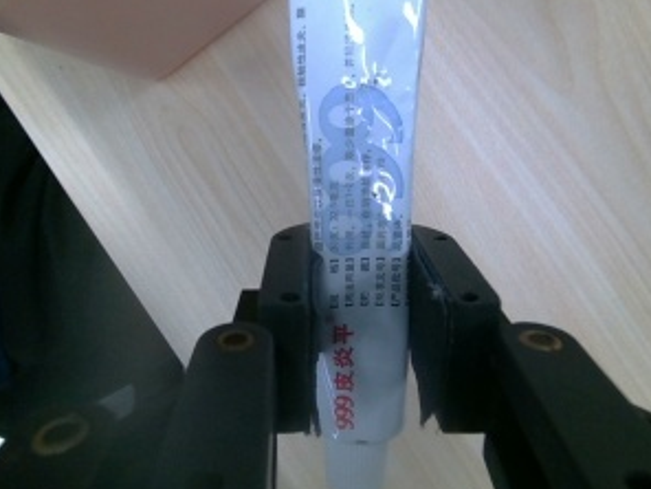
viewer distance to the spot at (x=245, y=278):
25.4 centimeters
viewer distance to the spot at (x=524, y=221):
23.5 centimeters
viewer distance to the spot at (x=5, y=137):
32.8 centimeters
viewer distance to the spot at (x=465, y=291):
7.6 centimeters
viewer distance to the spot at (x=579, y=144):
22.7 centimeters
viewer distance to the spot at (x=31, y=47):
24.5 centimeters
